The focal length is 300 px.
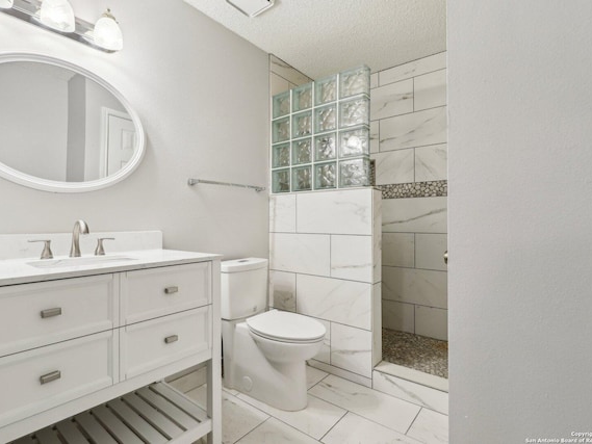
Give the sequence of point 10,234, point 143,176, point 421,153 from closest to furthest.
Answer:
1. point 10,234
2. point 143,176
3. point 421,153

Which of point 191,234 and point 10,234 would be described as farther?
point 191,234

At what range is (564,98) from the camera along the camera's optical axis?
50cm

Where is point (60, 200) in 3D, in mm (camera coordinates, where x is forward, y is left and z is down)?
(1344, 1086, -101)

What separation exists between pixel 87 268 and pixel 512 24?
1.23 metres

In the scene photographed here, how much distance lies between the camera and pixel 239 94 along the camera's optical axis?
2244 millimetres

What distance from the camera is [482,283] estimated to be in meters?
0.56

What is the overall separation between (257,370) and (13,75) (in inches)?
73.3

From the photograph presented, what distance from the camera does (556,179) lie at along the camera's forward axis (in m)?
0.50

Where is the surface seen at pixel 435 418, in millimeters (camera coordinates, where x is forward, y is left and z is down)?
(1645, -736, 1044)

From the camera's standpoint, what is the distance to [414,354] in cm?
221

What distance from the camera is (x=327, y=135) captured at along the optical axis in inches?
87.9

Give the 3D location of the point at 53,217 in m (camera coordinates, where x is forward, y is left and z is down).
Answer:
(1.32, 1.10, -0.02)

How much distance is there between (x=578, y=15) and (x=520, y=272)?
0.41 meters

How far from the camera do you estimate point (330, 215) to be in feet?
7.00

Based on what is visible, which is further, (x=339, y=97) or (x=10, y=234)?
(x=339, y=97)

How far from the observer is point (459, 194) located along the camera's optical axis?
58cm

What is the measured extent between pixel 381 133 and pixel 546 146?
2.45m

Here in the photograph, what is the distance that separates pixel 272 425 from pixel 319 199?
4.59 feet

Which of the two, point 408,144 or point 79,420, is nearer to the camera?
point 79,420

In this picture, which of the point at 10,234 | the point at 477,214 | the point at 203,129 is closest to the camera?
the point at 477,214

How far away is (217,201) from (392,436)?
166 cm

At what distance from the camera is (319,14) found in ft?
6.54
